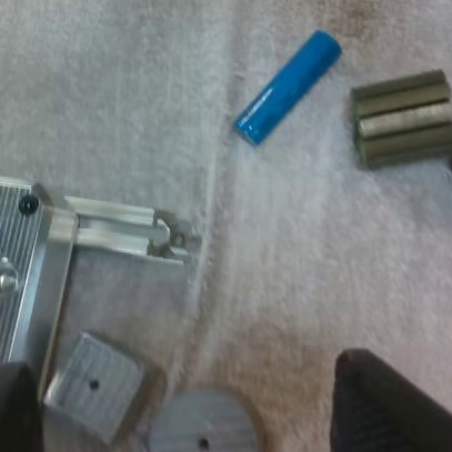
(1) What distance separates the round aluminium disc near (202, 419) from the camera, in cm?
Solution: about 30.8 centimetres
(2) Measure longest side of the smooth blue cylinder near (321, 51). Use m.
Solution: about 0.066 metres
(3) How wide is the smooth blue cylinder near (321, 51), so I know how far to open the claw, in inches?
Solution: about 0.6 inches
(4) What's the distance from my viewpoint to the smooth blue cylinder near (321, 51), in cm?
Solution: about 34.2 centimetres
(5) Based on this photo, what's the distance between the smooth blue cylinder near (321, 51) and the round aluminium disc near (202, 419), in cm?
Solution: about 18.8 centimetres
